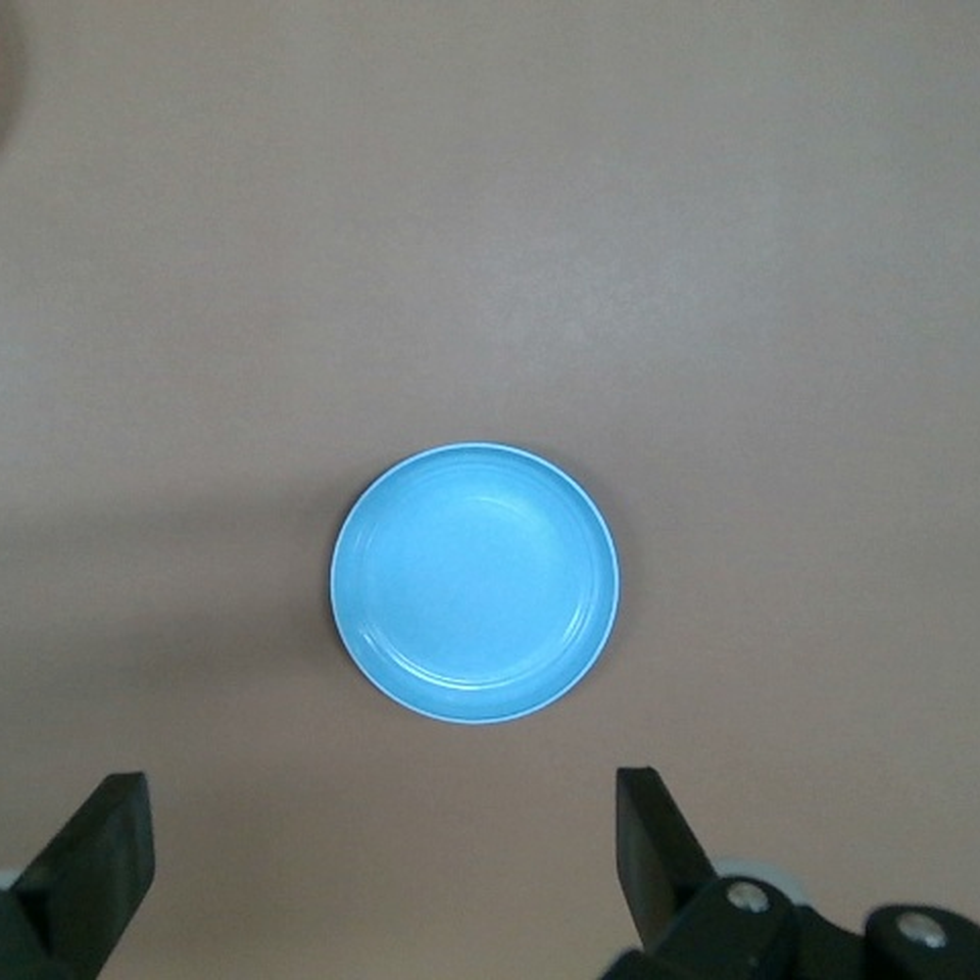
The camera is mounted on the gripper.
How far ahead, along the approach direction, is the blue plate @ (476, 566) from the gripper fingers? (Unit: centimeters) Round it. Format: JSON
Answer:
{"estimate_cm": 39}
How far left/right must the TCP travel to sit in line with the blue plate? (Unit: centimeters) Round it. Format: JSON Use signs: + is left.
Answer:
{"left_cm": -4}
